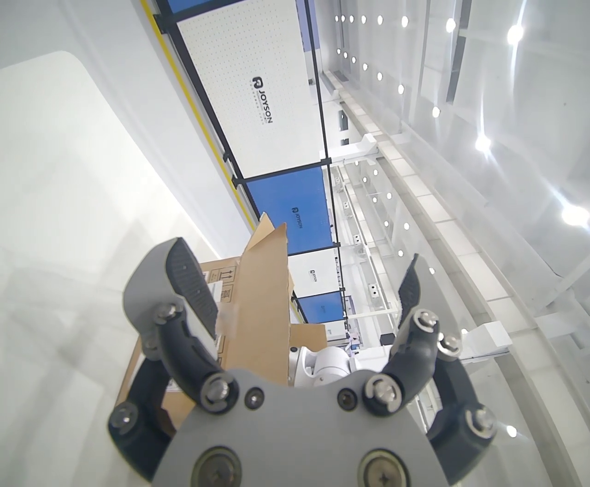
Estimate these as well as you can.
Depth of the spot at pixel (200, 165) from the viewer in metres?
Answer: Close to 1.90m.
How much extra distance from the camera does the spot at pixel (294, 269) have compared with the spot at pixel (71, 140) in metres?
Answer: Estimated 3.55m.
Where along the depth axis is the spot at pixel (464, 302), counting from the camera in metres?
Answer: I'd say 5.15m.
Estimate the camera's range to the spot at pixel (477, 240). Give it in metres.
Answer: About 4.97m from the camera.
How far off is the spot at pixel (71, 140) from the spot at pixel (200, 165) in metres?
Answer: The distance is about 1.80m.
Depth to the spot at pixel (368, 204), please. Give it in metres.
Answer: I'd estimate 7.91m.
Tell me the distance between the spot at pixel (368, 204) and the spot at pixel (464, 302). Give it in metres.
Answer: I'd say 4.22m.
